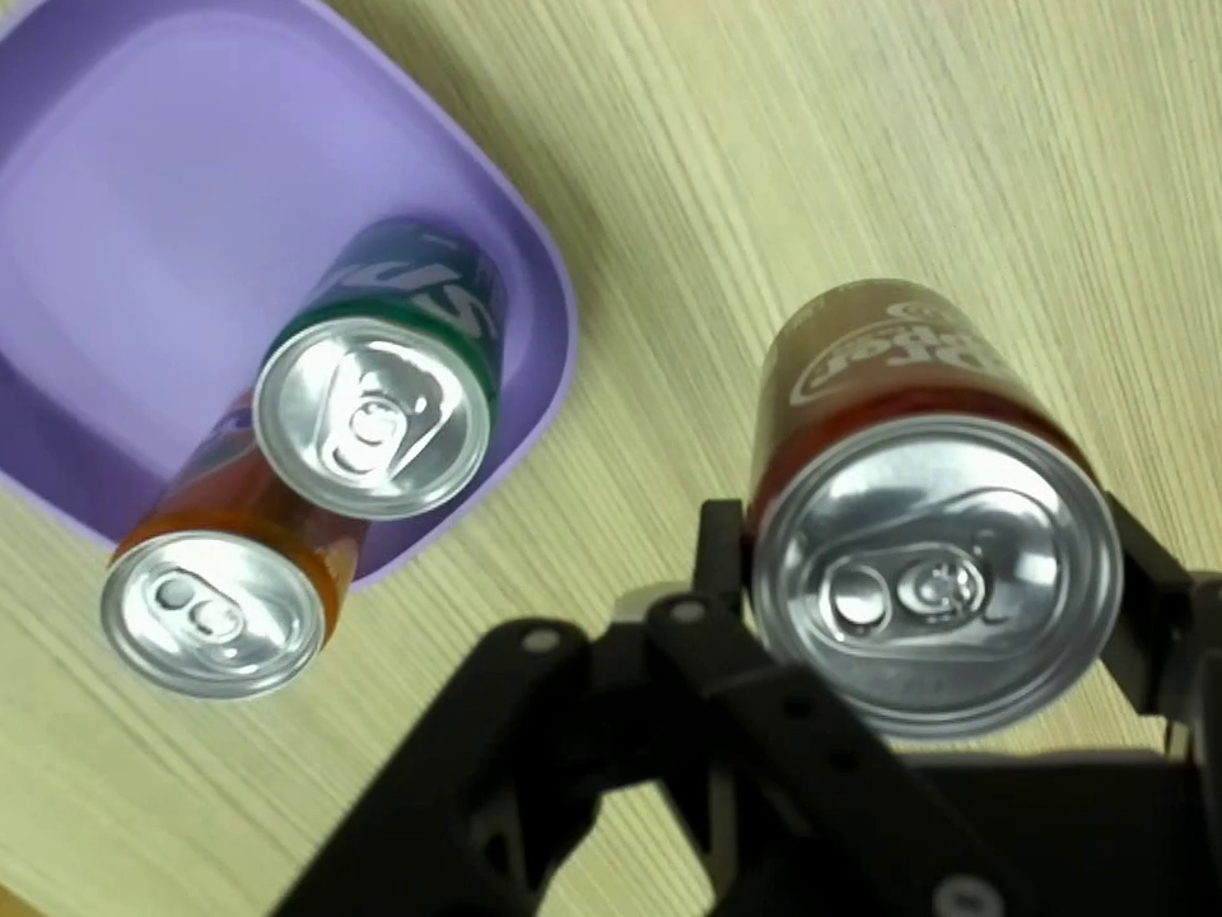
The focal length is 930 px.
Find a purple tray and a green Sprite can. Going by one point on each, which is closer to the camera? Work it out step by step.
Purple tray: at (171, 142), depth ≈ 28.8 cm
Green Sprite can: at (379, 377), depth ≈ 22.0 cm
Depths: 22.0 < 28.8
Closer: green Sprite can
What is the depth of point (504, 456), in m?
0.337
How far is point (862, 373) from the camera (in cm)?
14.8
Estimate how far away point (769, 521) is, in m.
0.137
